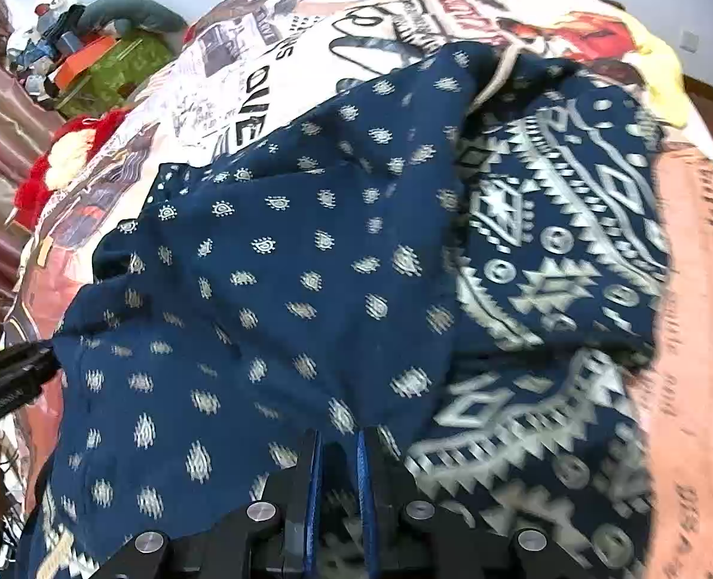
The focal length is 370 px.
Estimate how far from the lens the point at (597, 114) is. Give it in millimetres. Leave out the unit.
151
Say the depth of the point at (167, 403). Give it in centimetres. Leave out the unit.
12
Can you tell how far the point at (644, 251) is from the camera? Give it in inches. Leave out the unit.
5
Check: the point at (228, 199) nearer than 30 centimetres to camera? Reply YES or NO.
YES.
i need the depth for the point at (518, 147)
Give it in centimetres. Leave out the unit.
18
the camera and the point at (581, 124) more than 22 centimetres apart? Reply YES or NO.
NO.
